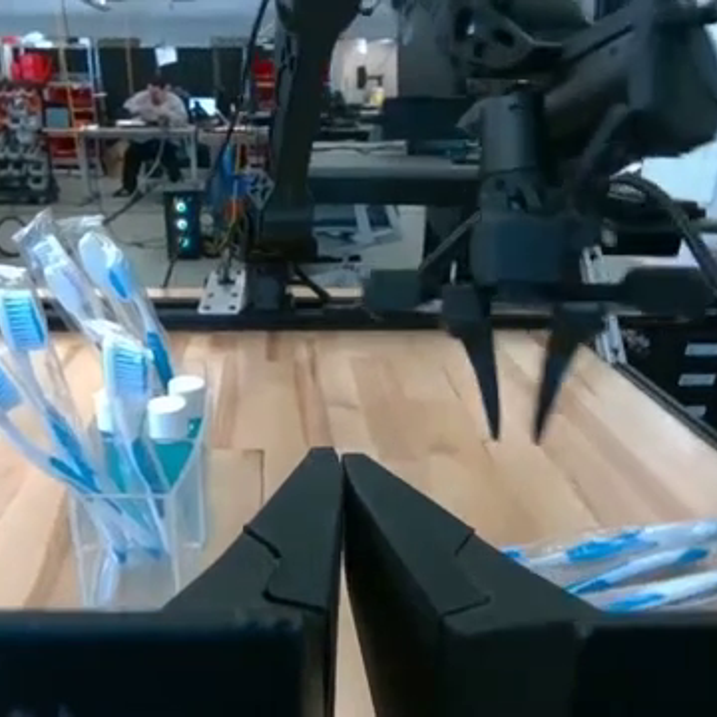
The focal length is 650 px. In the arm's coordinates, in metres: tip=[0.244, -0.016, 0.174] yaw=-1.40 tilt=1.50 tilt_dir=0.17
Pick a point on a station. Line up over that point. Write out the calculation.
Station: at (138, 508)
Where the gripper would land: below the picture
Offset right in the picture ≈ -0.086 m
Offset up in the picture ≈ 0.194 m
Picture right, in the arm's axes = (cos(yaw), sin(yaw)) = (cos(-1.40), sin(-1.40)) = (0.170, -0.985)
Picture up, in the arm's axes = (-sin(yaw), cos(yaw)) = (0.985, 0.170)
Move = offset right * picture right + offset up * picture up = -0.086 * (0.170, -0.985) + 0.194 * (0.985, 0.170) = (0.176, 0.118) m
New position = tip + move = (0.244, -0.016) + (0.176, 0.118) = (0.420, 0.102) m
Distance to move = sqrt(0.176^2 + 0.118^2) = 0.212 m
Lined up already (within 0.02 m)? 0.212 >= 0.02, so no
